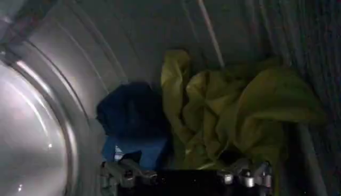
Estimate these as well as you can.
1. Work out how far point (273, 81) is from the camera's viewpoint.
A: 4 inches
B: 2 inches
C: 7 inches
C
